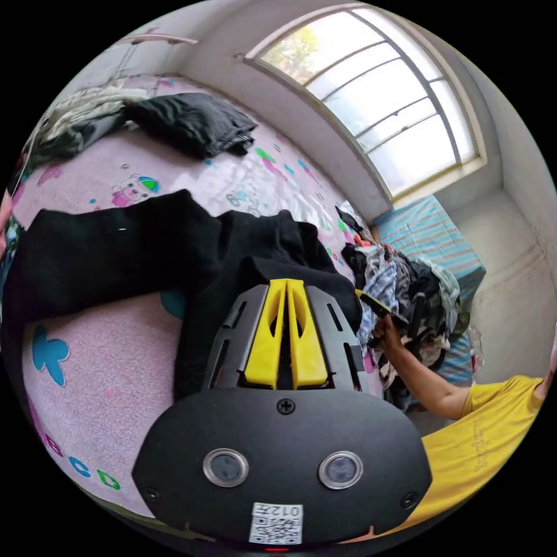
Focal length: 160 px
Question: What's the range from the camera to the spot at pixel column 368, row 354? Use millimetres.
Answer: roughly 573 mm

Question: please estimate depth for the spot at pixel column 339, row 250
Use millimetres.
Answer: roughly 737 mm

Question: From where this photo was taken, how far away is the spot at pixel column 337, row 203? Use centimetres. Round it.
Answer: roughly 111 cm

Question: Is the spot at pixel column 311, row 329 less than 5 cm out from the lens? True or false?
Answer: false

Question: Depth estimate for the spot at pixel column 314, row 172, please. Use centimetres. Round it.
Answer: roughly 107 cm

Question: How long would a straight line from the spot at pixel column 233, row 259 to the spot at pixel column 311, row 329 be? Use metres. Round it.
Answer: roughly 0.19 m

